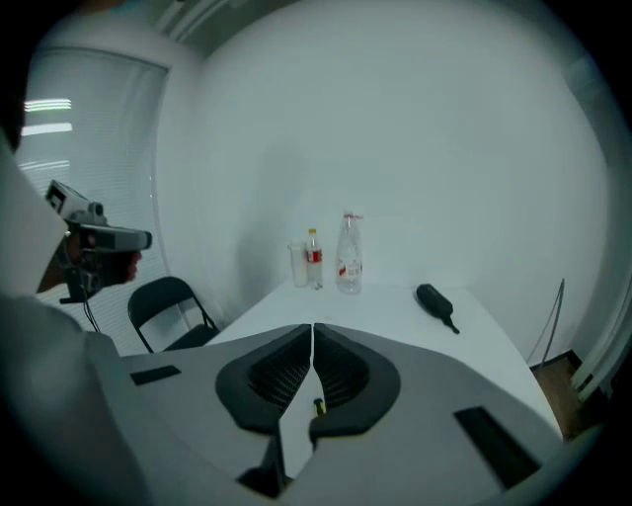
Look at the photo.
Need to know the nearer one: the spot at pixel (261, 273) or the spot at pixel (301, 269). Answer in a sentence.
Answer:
Of the spot at pixel (261, 273) and the spot at pixel (301, 269), the lower depth value goes to the spot at pixel (301, 269).
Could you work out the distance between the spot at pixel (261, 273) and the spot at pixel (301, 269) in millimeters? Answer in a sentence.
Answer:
The distance of the spot at pixel (261, 273) from the spot at pixel (301, 269) is about 307 mm.
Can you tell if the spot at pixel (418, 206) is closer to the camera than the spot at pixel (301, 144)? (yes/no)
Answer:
yes
